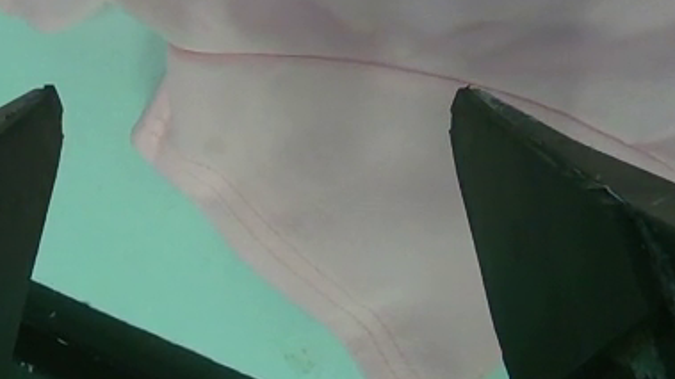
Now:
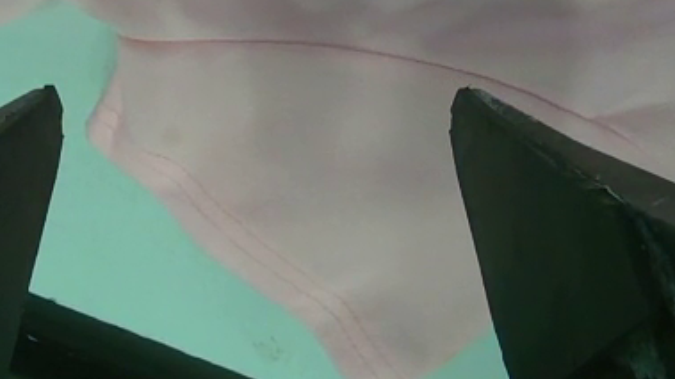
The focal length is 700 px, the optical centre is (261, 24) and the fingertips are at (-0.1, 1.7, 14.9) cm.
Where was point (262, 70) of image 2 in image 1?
[308, 84]
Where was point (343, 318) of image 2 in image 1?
[377, 333]
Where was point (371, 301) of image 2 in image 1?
[404, 317]
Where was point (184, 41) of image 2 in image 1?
[234, 54]
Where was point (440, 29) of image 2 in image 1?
[482, 51]
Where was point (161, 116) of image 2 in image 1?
[206, 126]
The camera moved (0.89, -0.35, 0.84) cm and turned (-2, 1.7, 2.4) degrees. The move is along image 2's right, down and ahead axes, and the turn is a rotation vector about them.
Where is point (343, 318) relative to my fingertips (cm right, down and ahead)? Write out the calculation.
Same point in image 1: (377, 333)
Lens distortion: small
With the camera's turn undone = (377, 333) rotated by (2, -1.7, -2.4) degrees = (366, 298)
Disparity in x = 366 − 343 = 23 px
Pixels from centre = 366 − 261 = 105 px
Depth = (focal length × move right − pixels from centre × move ahead) / disparity = (700 × 0.89 − 105 × 0.84) / 23 = (623 − 88.2) / 23 = 534.8 / 23 = 23.3 cm
Right of the camera = (x − centre x) × depth / focal length = (343 − 261) × 23.3 / 700 = 2.7 cm
Down from the camera = (y − centre y) × depth / focal length = (318 − 24) × 23.3 / 700 = 9.8 cm
Offset = (right, down, depth) − fingertips = (2.7, 9.8, 23.3) − (-0.1, 1.7, 14.9) = (2.8, 8.1, 8.4) cm
Between the fingers? no
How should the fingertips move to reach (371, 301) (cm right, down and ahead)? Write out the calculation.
Same point in image 1: (404, 317)
Lens distortion: small
With the camera's turn undone = (404, 317) rotated by (2, -1.7, -2.4) degrees = (392, 281)
Disparity in x = 392 − 371 = 21 px
Pixels from centre = 392 − 261 = 131 px
Depth = (focal length × move right − pixels from centre × move ahead) / disparity = (700 × 0.89 − 131 × 0.84) / 21 = (623 − 110.04) / 21 = 512.96 / 21 = 24.4 cm
Right of the camera = (x − centre x) × depth / focal length = (371 − 261) × 24.4 / 700 = 3.8 cm
Down from the camera = (y − centre y) × depth / focal length = (301 − 24) × 24.4 / 700 = 9.7 cm
Offset = (right, down, depth) − fingertips = (3.8, 9.7, 24.4) − (-0.1, 1.7, 14.9) = (3.9, 8.0, 9.5) cm
Between the fingers? no
